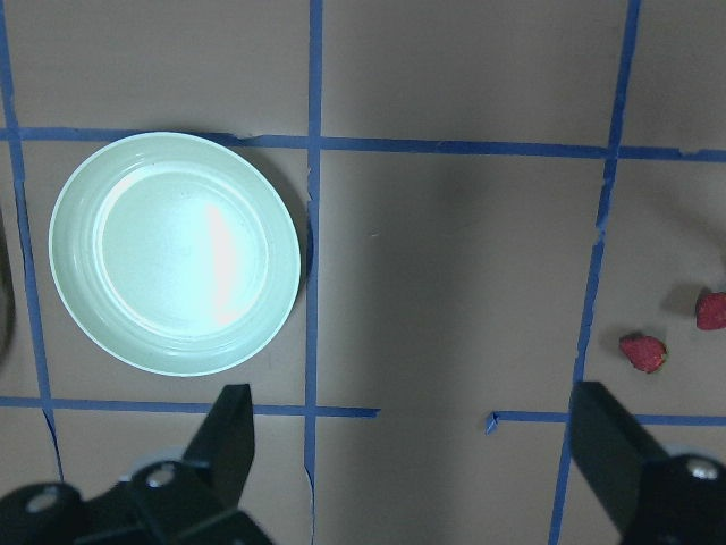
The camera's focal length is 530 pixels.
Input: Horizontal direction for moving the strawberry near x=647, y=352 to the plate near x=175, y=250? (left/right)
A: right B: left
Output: B
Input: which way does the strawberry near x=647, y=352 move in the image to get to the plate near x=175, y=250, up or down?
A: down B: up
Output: B
